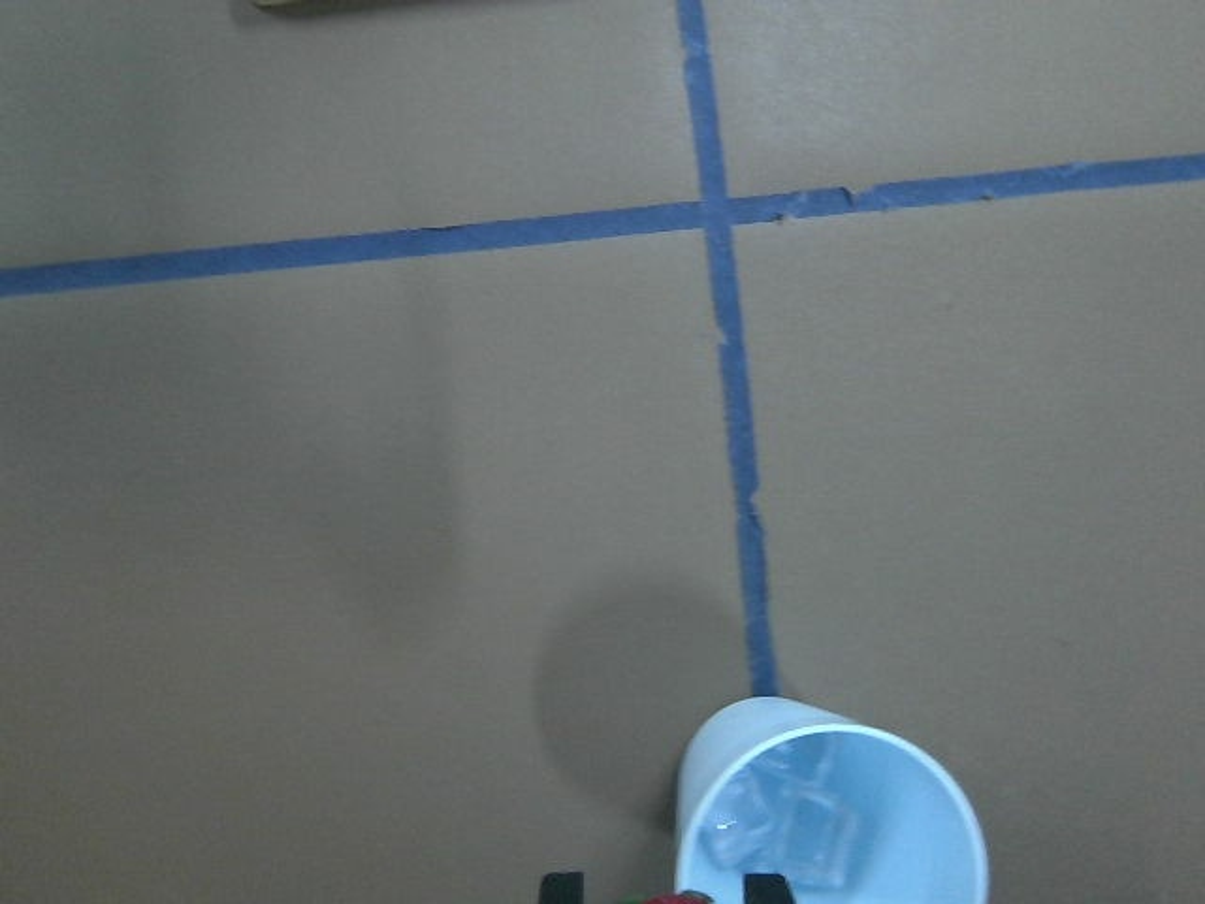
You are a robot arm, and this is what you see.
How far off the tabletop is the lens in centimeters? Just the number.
30.4
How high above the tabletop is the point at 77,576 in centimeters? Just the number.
0.0
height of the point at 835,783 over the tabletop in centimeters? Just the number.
1.7
